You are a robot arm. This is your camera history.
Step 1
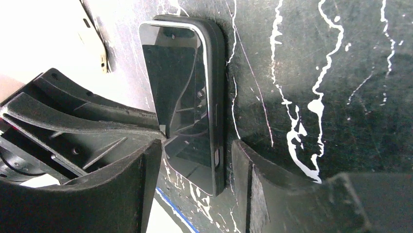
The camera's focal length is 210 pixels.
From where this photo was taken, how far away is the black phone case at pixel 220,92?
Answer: It's 5.3in away.
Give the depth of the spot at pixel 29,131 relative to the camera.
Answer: 6.5in from the camera.
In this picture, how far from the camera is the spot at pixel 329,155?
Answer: Estimated at 3.9in.
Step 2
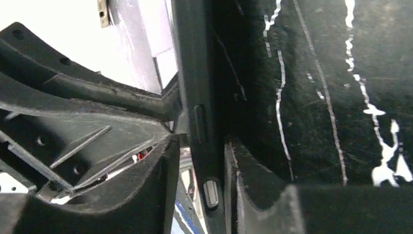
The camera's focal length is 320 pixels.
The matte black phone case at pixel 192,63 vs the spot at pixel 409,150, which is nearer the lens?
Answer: The spot at pixel 409,150 is nearer the lens.
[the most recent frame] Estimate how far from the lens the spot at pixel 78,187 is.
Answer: 8.3in, roughly.
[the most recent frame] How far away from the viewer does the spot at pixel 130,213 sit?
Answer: Depth: 2.6in.
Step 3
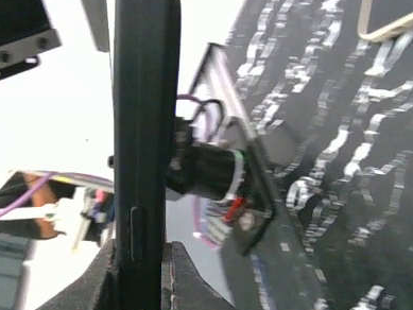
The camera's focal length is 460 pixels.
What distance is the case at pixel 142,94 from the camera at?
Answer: Estimated at 3.9in.
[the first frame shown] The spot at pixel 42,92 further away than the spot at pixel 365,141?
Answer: yep
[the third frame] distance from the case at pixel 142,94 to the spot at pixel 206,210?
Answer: Best guess: 20.7in.
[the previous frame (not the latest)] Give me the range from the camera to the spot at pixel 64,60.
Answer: Close to 8.2in.
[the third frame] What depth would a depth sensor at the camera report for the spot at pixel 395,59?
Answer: Approximately 14.1in.
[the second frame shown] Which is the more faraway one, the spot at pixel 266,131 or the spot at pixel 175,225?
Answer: The spot at pixel 175,225 is farther.
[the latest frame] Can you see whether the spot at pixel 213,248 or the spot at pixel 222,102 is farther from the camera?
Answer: It's the spot at pixel 222,102.
